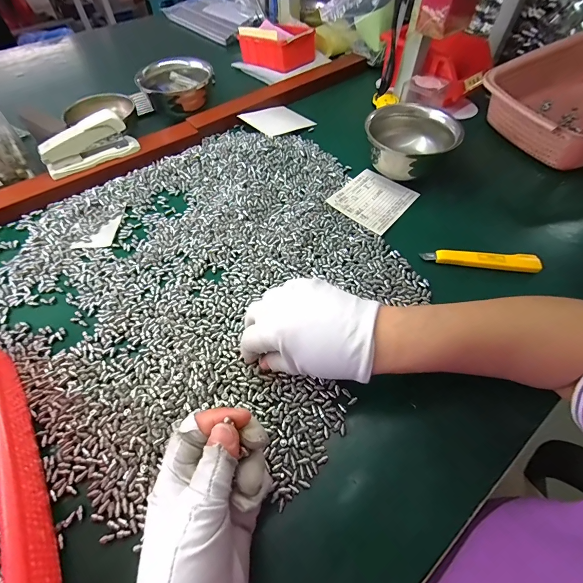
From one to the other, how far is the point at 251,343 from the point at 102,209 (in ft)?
1.034

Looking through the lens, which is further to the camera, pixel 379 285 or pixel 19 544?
pixel 379 285

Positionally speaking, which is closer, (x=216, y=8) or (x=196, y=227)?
(x=196, y=227)

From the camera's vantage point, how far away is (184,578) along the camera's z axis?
0.513ft

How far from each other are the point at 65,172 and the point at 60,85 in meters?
0.380

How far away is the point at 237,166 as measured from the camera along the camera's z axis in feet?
1.508

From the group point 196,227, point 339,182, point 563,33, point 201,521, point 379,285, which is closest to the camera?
point 201,521

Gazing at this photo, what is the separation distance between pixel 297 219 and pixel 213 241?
0.365 feet

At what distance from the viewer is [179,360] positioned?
0.302 metres

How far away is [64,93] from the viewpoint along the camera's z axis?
2.105 feet

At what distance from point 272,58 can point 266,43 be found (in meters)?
0.025

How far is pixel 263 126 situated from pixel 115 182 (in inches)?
9.68

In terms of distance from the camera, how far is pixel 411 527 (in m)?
0.239

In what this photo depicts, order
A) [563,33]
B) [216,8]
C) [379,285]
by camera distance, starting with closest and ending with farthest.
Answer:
1. [379,285]
2. [563,33]
3. [216,8]

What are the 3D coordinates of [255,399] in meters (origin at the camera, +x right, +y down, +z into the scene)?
(-0.032, 0.098, 0.283)

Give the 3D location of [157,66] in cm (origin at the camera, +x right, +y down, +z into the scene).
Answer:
(-22.1, -37.0, 51.2)

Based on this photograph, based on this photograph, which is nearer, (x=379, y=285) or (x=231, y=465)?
(x=231, y=465)

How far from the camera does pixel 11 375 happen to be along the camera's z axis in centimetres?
29.2

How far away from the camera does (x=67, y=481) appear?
250mm

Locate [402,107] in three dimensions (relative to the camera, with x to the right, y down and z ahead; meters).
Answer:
(0.155, -0.257, 0.436)

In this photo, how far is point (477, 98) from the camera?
53.9cm

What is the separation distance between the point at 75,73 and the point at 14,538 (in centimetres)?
87.1

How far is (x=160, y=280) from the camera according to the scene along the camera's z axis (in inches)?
14.28
